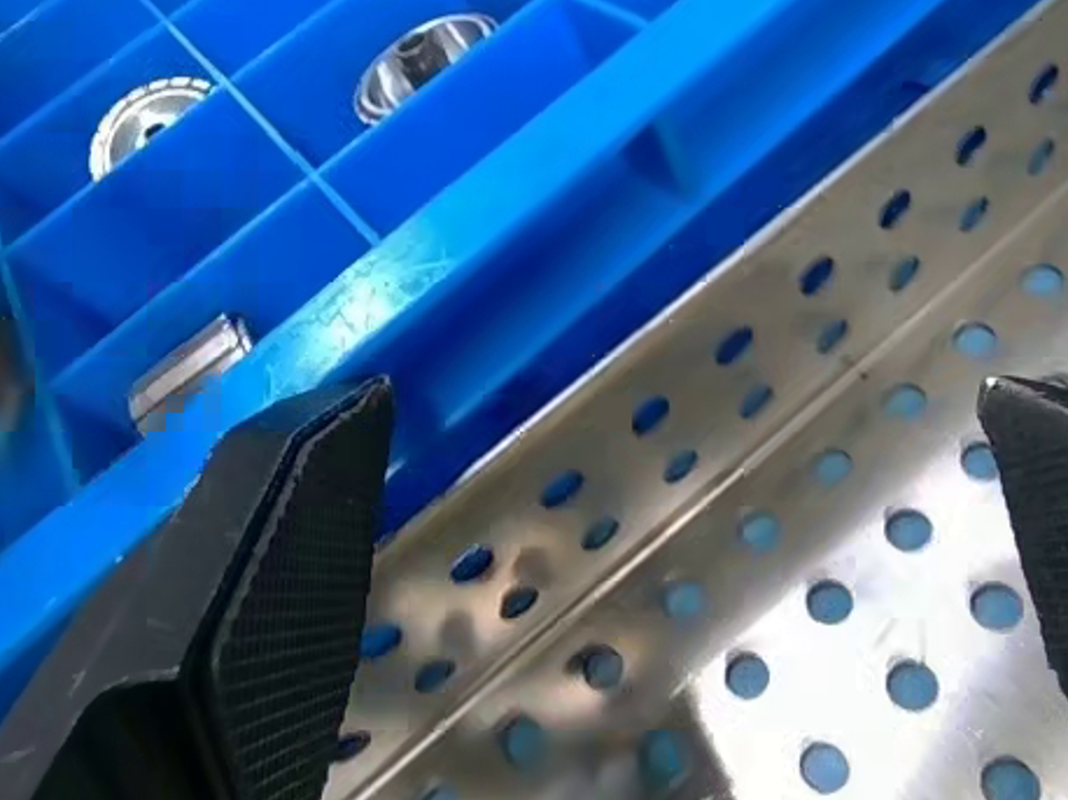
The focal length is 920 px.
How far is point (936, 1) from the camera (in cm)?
11.9
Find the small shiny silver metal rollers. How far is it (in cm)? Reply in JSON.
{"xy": [416, 57], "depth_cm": 17.4}
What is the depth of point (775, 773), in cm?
11.7
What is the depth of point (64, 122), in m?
0.215
